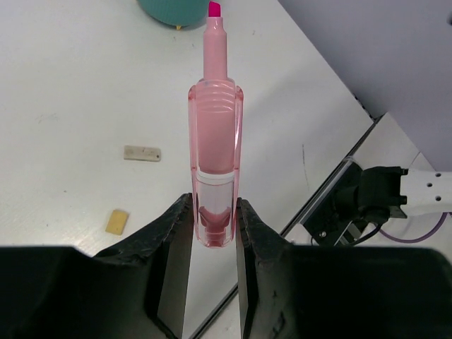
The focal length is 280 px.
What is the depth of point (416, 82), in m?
0.59
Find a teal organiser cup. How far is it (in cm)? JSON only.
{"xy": [182, 13], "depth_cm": 48.0}
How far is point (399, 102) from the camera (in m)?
0.64
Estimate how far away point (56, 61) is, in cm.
43.0
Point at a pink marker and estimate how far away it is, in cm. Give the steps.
Position in the image: (215, 99)
Opposite edges: (189, 124), (241, 124)
Size in the image = 241 - 189 = 52 px
Real size ≈ 2.5 cm
Depth = focal length · real size / size in the image = 280 · 2.5 / 52 = 13.5 cm
